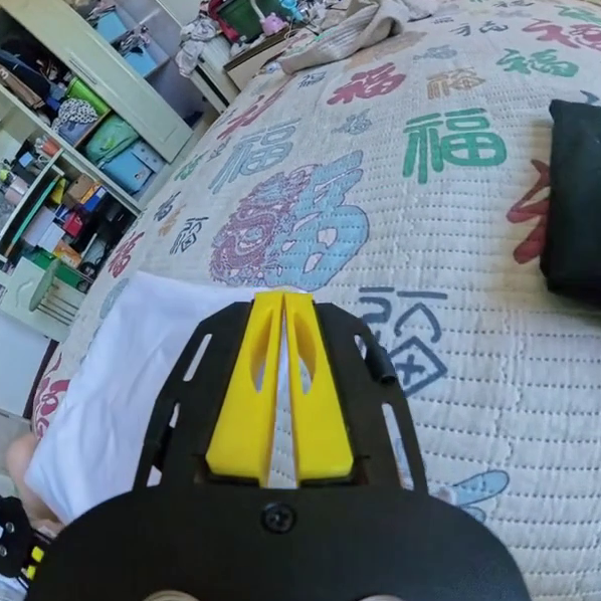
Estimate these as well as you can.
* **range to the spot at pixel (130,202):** 1.99 m.
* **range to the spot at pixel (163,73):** 2.08 m.
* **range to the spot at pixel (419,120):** 0.27 m.
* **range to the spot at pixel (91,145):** 1.72 m.
